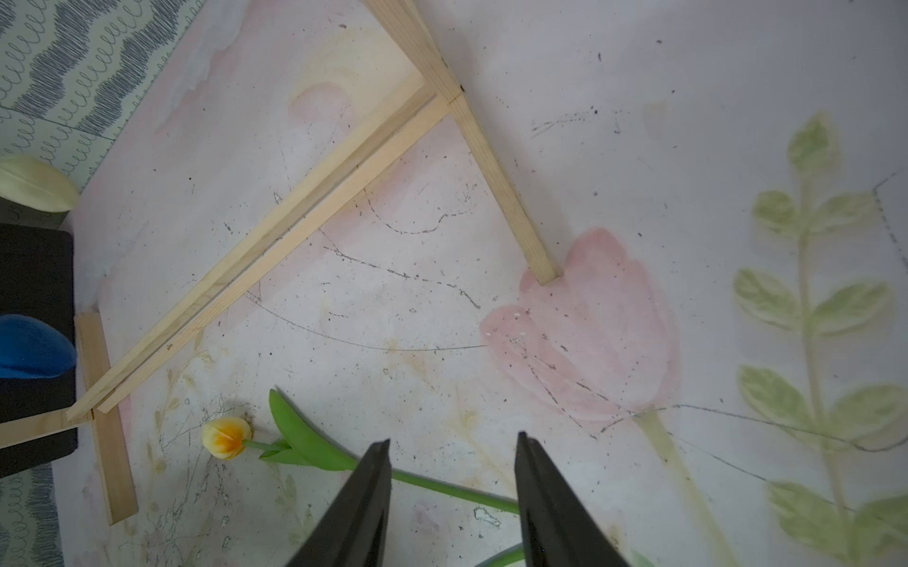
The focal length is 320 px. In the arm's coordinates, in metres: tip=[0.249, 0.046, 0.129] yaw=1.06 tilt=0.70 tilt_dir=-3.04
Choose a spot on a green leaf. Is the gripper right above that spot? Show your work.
Green leaf: at (764, 298)
Going straight down, the gripper lands at: (531, 381)
Gap right in the picture ≈ 0.113 m
Gap up in the picture ≈ 0.048 m
Picture right, in the arm's axes = (cos(yaw), sin(yaw)) = (cos(1.06), sin(1.06)) = (0.489, 0.872)
Picture up, in the arm's axes = (-sin(yaw), cos(yaw)) = (-0.872, 0.489)
Move = gap right * picture right + gap up * picture up = 0.113 * (0.489, 0.872) + 0.048 * (-0.872, 0.489) = (0.013, 0.122) m
Goal = tip + move = (0.249, 0.046) + (0.013, 0.122) = (0.262, 0.168) m
Length of the move = sqrt(0.013^2 + 0.122^2) = 0.123 m
Lined up (within 0.02 m)? 0.123 >= 0.02, so no
